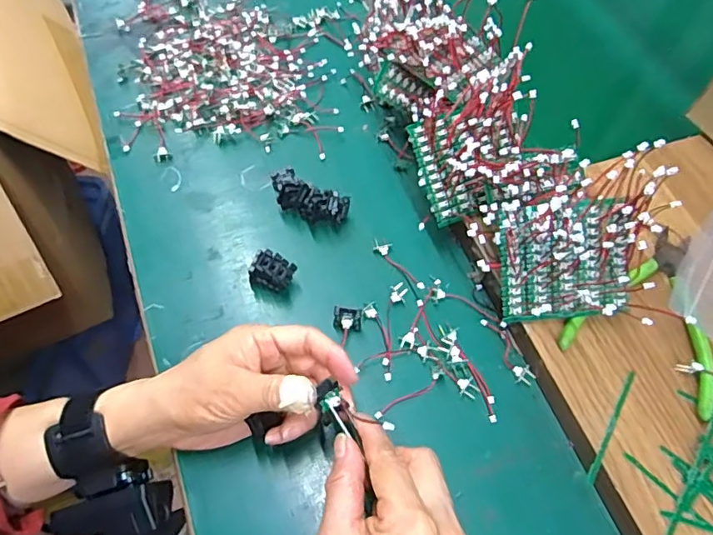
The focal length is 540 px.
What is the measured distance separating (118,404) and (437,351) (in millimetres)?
219

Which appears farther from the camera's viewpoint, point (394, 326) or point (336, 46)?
point (336, 46)

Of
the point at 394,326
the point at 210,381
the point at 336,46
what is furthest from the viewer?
the point at 336,46

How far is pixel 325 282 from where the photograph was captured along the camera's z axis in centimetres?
43.2

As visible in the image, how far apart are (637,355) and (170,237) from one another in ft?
1.212

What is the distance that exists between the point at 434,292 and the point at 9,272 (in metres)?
0.400

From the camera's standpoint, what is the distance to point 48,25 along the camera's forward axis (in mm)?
705

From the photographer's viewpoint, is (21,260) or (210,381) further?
(21,260)

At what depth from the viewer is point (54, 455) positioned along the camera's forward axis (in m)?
0.325

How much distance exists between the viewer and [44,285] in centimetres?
52.5

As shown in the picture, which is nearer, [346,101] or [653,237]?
[653,237]

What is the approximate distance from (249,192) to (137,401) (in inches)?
8.22

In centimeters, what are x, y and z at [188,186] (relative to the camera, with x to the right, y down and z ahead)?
(-14.7, -7.1, 46.9)

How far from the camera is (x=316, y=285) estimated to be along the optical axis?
16.98 inches

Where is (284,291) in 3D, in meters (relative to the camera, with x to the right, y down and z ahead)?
(-0.057, 0.019, 0.424)

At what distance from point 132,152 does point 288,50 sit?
192mm

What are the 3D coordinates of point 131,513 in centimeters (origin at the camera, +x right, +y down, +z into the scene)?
(-13.9, 15.2, 33.1)

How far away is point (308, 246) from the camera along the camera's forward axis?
0.447 m

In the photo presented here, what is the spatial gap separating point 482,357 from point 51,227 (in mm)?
519

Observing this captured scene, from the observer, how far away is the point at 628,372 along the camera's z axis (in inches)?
14.73

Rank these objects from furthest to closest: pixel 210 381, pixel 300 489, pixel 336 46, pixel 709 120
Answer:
1. pixel 336 46
2. pixel 709 120
3. pixel 300 489
4. pixel 210 381

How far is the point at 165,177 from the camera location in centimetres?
47.6

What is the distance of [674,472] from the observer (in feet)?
1.116
